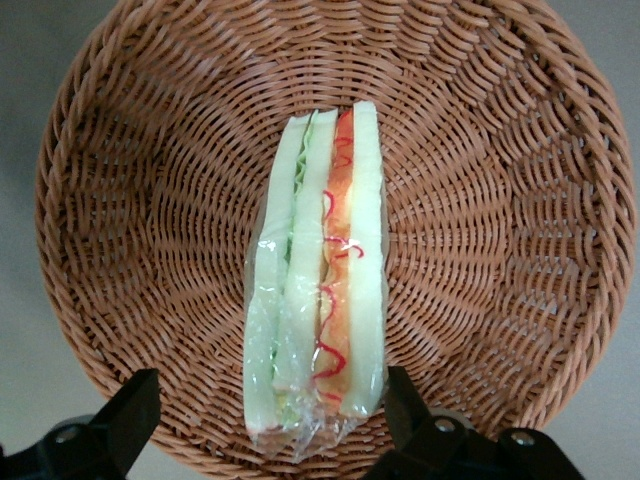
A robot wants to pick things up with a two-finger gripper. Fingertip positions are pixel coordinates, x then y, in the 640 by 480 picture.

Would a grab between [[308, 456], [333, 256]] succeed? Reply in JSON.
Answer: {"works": false, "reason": "slips"}

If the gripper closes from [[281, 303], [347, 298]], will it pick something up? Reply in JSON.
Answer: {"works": false, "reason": "too_narrow"}

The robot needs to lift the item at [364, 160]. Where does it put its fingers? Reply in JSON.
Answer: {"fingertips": [[230, 304], [402, 296]]}

